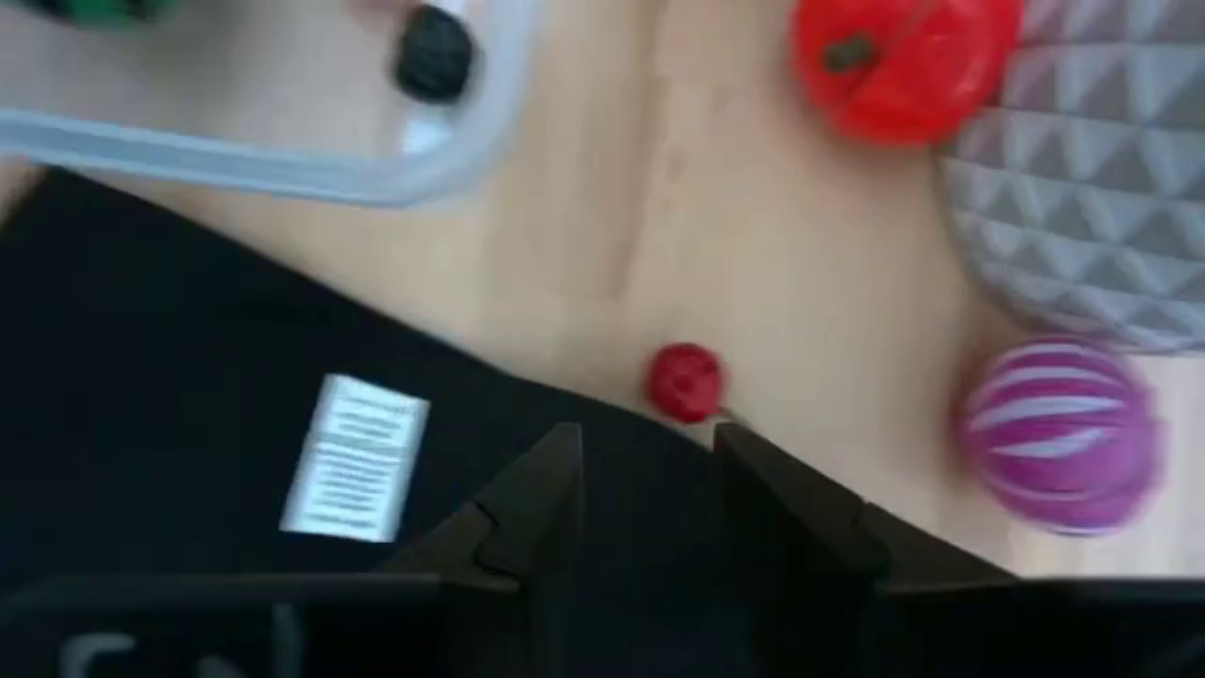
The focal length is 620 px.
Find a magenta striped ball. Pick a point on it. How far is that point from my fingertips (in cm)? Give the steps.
Where the fingertips would meet: pixel (656, 451), depth ≈ 10.9 cm
Magenta striped ball: pixel (1059, 434), depth ≈ 15.6 cm
Forward = object depth - fingertip depth = 15.6 - 10.9 = 4.7 cm
Right of the fingertips ≈ 10.8 cm
Down from the fingertips ≈ 0.4 cm
Distance = √(forward² + right² + down²) = √(4.7² + 10.8² + 0.4²) = 11.8 cm
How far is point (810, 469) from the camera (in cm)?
8.6
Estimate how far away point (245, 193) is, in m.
0.176
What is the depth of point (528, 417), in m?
0.177
